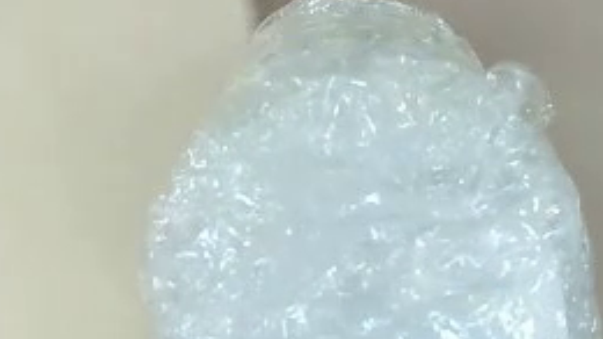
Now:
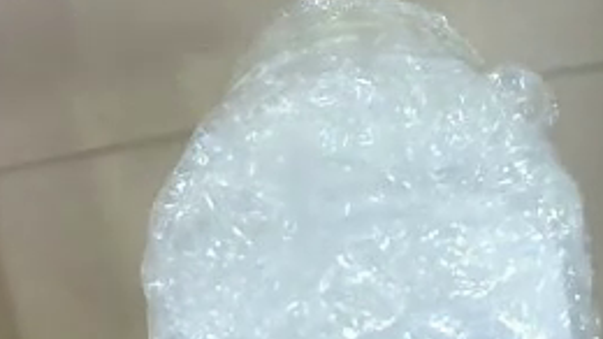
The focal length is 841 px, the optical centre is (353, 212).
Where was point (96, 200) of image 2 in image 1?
out of view
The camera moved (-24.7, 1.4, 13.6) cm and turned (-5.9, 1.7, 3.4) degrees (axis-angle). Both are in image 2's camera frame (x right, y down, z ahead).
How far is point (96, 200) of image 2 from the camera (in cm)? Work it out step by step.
In image 1: out of view, so can't triangulate
Depth ≈ 27.7 cm
